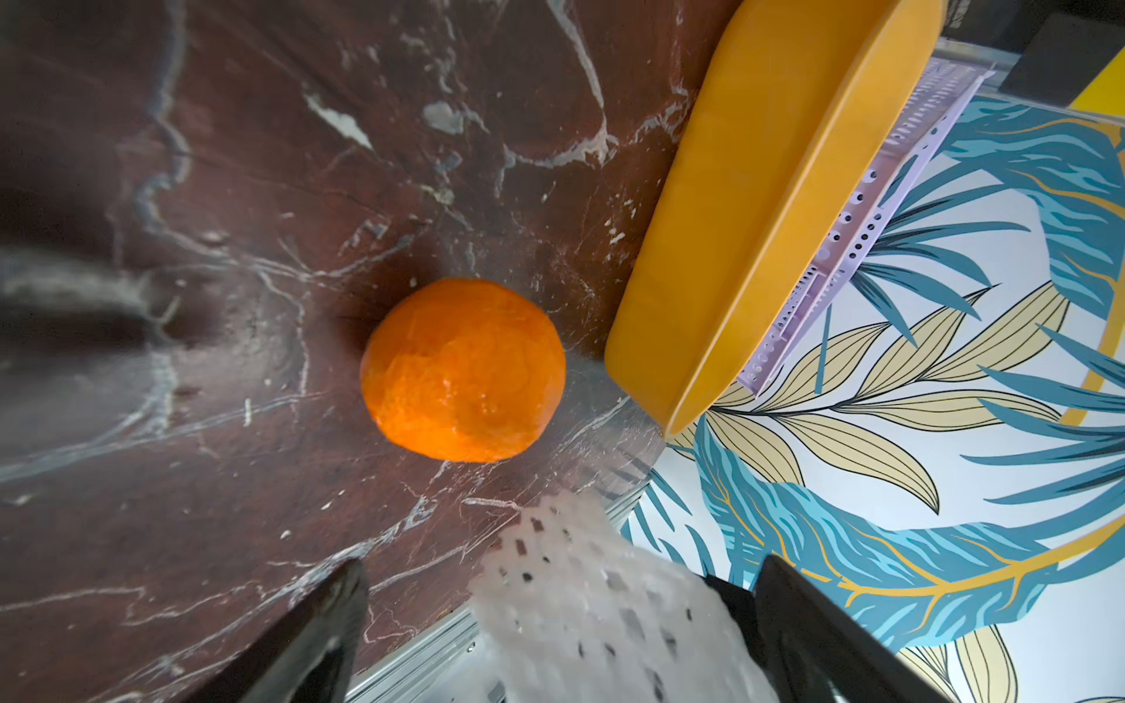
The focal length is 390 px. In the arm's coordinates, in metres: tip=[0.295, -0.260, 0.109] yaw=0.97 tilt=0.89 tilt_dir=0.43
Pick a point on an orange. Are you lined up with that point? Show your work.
Orange: pixel (463, 369)
Spot straight below the gripper: (454, 454)
Error right in the image: about 0.012 m
Error up in the image: about 0.021 m
Image right, in the arm's axes = (cos(yaw), sin(yaw)) = (cos(0.97), sin(0.97)) = (0.565, 0.825)
Image up, in the arm's axes = (-sin(yaw), cos(yaw)) = (-0.825, 0.565)
Move = error right * image right + error up * image up = 0.012 * (0.565, 0.825) + 0.021 * (-0.825, 0.565) = (-0.011, 0.022) m
Target = tip + move = (0.295, -0.260) + (-0.011, 0.022) = (0.284, -0.238) m
Length of the move = sqrt((-0.011)^2 + 0.022^2) = 0.025 m
Lined up (within 0.02 m)? 0.025 >= 0.02, so no
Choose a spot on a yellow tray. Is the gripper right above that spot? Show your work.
Yellow tray: pixel (814, 69)
Spot straight below the gripper: (454, 454)
Error right in the image: about 0.178 m
Error up in the image: about 0.054 m
Image right, in the arm's axes = (cos(yaw), sin(yaw)) = (cos(0.97), sin(0.97)) = (0.565, 0.825)
Image up, in the arm's axes = (-sin(yaw), cos(yaw)) = (-0.825, 0.565)
Move = error right * image right + error up * image up = 0.178 * (0.565, 0.825) + 0.054 * (-0.825, 0.565) = (0.056, 0.177) m
Target = tip + move = (0.295, -0.260) + (0.056, 0.177) = (0.351, -0.083) m
Length of the move = sqrt(0.056^2 + 0.177^2) = 0.186 m
Lined up (within 0.02 m)? 0.186 >= 0.02, so no
